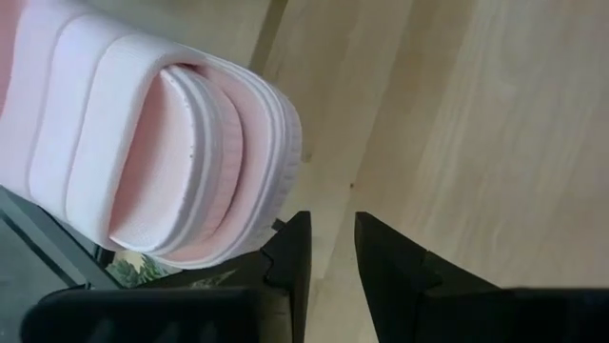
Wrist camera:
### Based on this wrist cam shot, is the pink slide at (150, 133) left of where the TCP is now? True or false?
true

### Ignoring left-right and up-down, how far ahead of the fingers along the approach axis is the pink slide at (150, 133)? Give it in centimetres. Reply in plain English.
Along the gripper's pointing direction, the pink slide at (150, 133) lies ahead of the fingertips by 0.9 cm.

